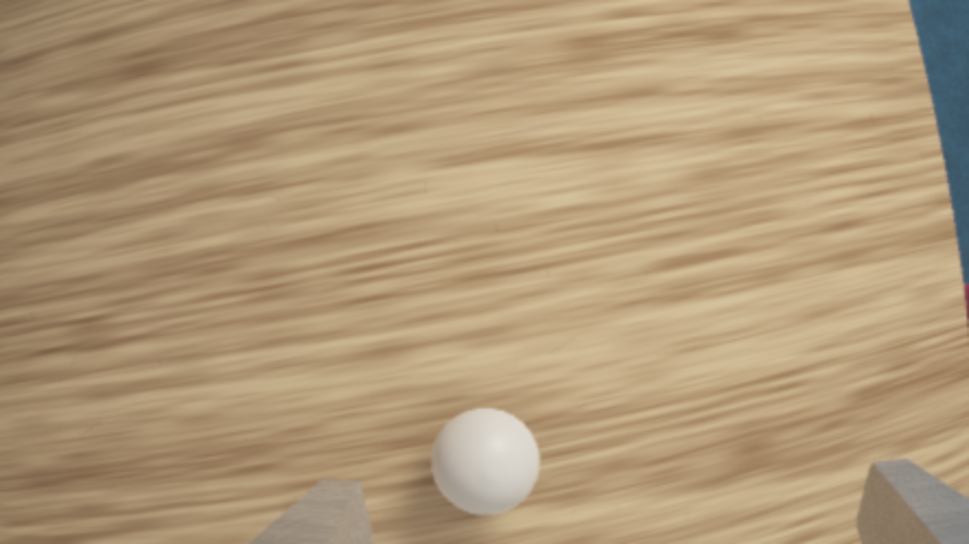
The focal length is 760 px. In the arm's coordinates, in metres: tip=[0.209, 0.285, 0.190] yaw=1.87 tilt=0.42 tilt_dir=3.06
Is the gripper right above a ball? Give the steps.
Ball: pixel (484, 462)
Where the gripper would land: (509, 361)
Error right in the image ≈ -0.013 m
Error up in the image ≈ -0.029 m
Image right, in the arm's axes = (cos(yaw), sin(yaw)) = (cos(1.87), sin(1.87)) = (-0.295, 0.956)
Image up, in the arm's axes = (-sin(yaw), cos(yaw)) = (-0.956, -0.295)
Move = error right × image right + error up × image up = -0.013 × (-0.295, 0.956) + (-0.029) × (-0.956, -0.295) = (0.032, -0.004) m
New position = tip + move = (0.209, 0.285) + (0.032, -0.004) = (0.241, 0.281) m
Length of the move = √(0.032² + (-0.004)²) = 0.032 m
Lined up (within 0.02 m)? 0.032 ≥ 0.02, so no
